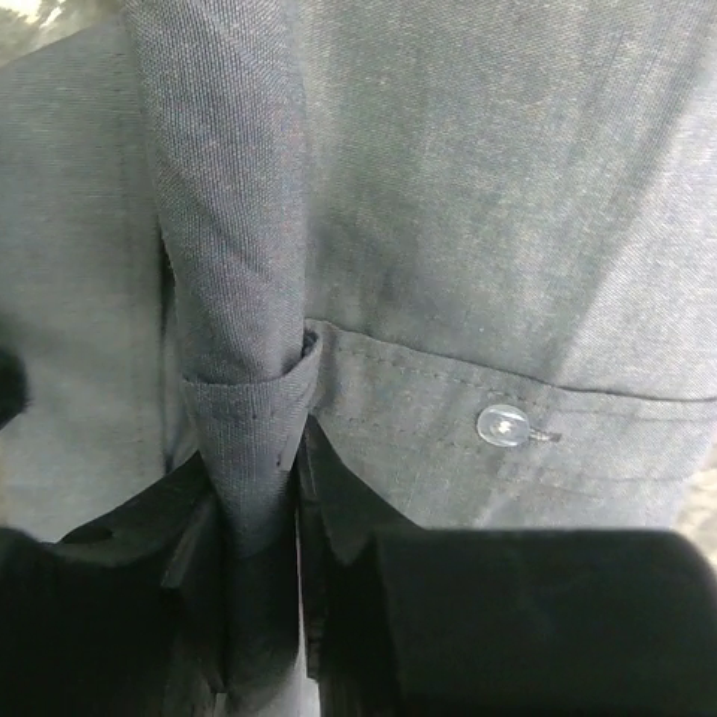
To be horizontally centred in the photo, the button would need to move left.
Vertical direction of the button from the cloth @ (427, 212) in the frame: down
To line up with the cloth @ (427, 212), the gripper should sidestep right.
